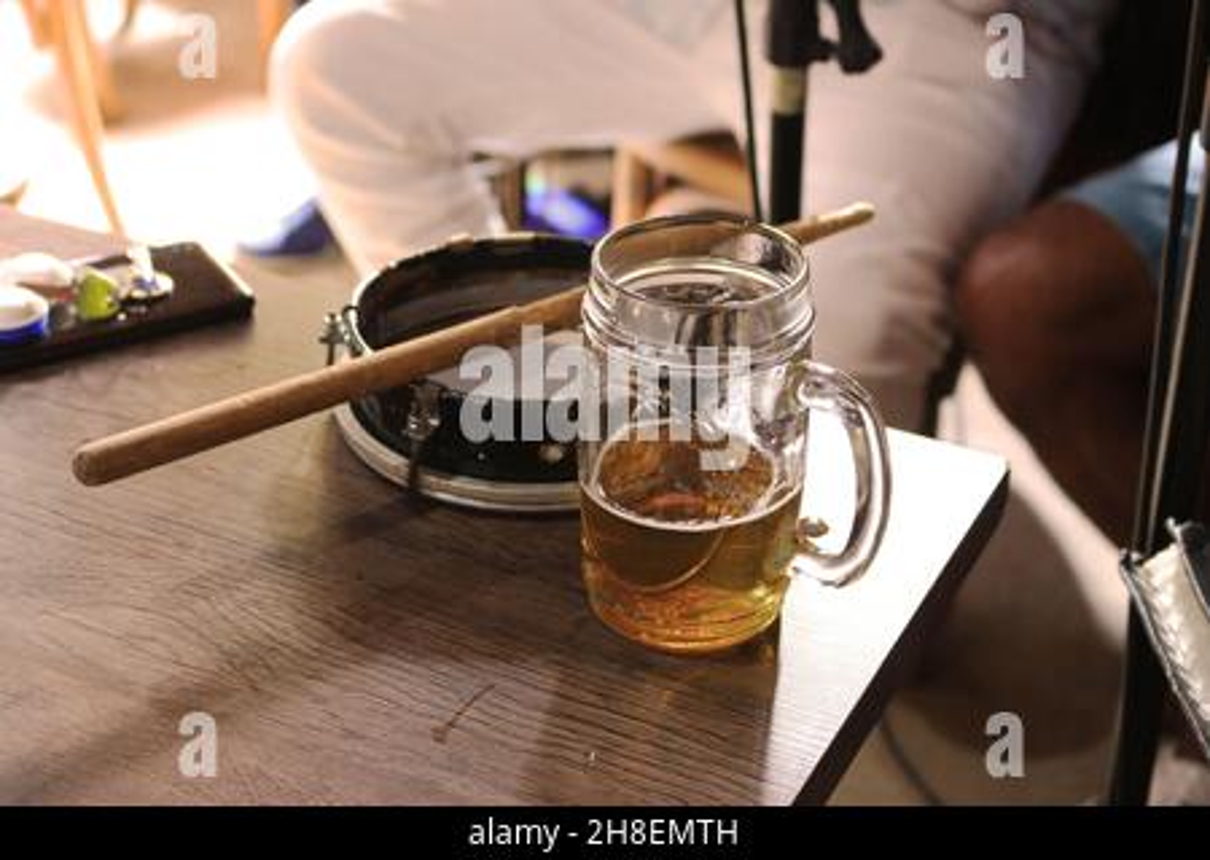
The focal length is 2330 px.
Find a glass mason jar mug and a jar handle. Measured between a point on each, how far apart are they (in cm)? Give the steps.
Glass mason jar mug: at (708, 431), depth ≈ 80.9 cm
Jar handle: at (864, 466), depth ≈ 78.1 cm
Difference in the image plane ≈ 5.2 cm
Depth difference = 80.9 - 78.1 = 2.8 cm
Straight-line distance = sqrt(difference in the image plane^2 + depth difference^2) = sqrt(5.2^2 + 2.8^2) = 5.9 cm
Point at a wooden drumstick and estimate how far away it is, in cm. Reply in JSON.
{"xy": [353, 377], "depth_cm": 82.9}
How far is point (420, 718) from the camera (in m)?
0.77
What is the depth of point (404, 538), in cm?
85.3
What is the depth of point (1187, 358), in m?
0.91
